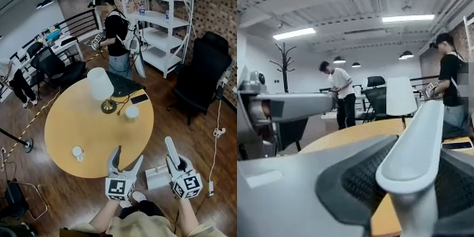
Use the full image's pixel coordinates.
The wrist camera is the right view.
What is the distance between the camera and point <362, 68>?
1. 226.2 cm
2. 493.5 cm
2
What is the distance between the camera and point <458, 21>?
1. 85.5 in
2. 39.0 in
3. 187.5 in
1
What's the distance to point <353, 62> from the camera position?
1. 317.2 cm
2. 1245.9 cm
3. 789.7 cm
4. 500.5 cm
4
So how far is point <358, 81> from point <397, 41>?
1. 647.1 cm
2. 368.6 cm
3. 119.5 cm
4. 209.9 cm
4
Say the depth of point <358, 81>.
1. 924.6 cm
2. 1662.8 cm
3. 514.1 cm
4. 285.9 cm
3
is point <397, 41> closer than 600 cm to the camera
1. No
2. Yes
2
